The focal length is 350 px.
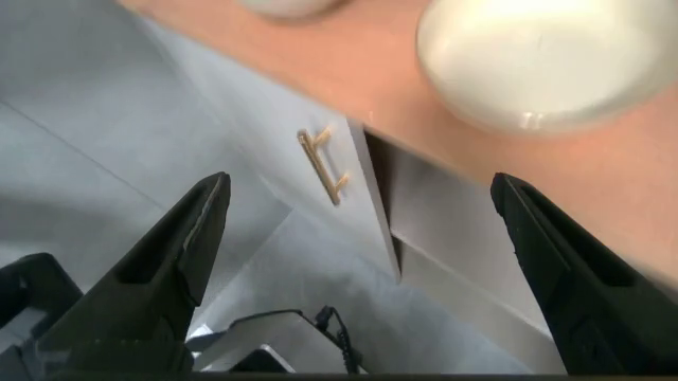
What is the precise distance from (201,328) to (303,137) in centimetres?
89.4

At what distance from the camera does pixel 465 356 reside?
0.81 m

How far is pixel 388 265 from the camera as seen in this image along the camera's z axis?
0.72m

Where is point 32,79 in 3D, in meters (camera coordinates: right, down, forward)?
(-0.441, -0.158, 0.492)

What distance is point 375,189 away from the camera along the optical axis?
0.47 meters

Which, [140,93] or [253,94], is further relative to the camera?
[140,93]

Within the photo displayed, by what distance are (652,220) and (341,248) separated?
884 millimetres

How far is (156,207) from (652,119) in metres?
0.80

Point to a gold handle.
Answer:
(319, 167)

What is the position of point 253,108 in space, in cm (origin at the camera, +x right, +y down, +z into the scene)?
(-11.1, -10.6, 45.1)

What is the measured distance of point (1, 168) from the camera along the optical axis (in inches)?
20.29

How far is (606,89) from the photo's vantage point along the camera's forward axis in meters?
0.19

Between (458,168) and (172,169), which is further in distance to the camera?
(172,169)

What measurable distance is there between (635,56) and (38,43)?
663mm

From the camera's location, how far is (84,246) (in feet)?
2.20

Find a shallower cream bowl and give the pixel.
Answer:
[535,60]

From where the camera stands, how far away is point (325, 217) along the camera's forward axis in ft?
2.47

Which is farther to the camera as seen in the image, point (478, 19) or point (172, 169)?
point (172, 169)

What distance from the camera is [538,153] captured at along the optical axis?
175mm
